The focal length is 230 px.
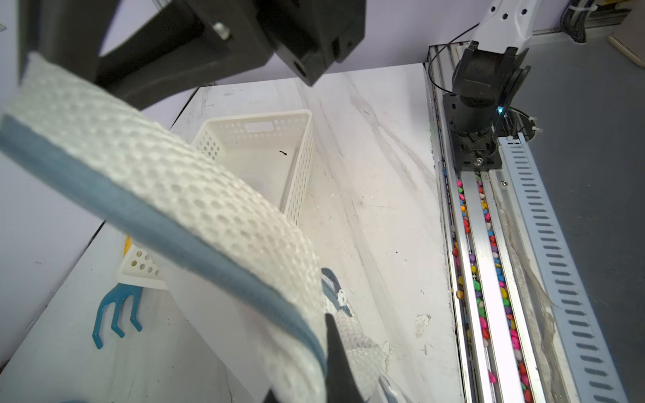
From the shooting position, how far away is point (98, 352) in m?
0.37

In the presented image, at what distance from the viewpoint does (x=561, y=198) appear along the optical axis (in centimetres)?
34.5

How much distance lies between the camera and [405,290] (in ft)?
1.06

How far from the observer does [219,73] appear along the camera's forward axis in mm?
93

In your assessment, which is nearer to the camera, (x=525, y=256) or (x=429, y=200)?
(x=525, y=256)

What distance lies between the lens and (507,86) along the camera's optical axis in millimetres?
319

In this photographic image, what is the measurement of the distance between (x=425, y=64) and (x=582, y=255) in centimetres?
50.2

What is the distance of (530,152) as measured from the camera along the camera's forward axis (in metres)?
0.40

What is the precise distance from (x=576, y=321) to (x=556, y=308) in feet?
0.06

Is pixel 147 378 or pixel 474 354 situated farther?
pixel 147 378

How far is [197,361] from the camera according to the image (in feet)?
1.08

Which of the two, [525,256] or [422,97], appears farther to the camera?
[422,97]

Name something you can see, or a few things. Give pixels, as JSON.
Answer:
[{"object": "mesh", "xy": [174, 182]}]

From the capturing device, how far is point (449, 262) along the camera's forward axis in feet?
1.11

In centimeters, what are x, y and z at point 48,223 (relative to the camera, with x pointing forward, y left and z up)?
(43.5, 51.8, -4.6)

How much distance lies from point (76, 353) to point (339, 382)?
1.787ft

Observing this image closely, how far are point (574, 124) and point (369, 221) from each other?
0.41 meters

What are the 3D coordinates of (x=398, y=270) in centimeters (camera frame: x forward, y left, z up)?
(34.0, -12.3, -10.1)
